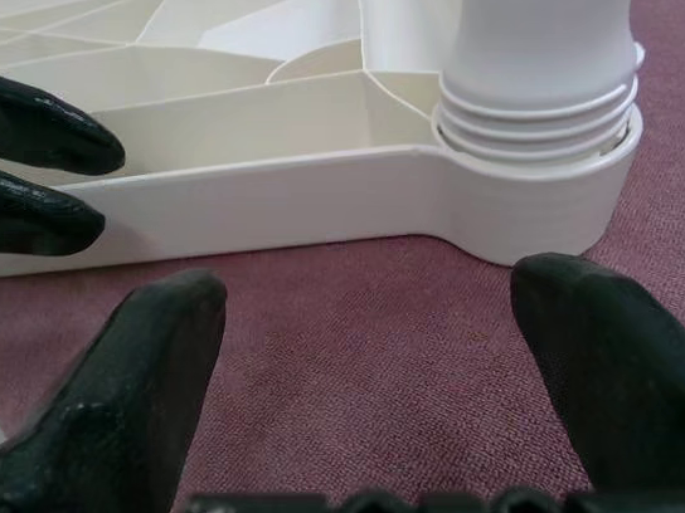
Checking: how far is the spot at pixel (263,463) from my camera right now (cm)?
Its depth is about 12.5 centimetres.
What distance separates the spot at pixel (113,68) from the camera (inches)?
It's 8.8 inches away.
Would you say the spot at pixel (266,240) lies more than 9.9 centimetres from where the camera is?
yes
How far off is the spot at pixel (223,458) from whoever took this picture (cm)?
Close to 12.7 centimetres.
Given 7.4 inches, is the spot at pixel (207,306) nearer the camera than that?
yes
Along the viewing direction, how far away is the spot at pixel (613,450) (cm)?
Approximately 7.1 centimetres.
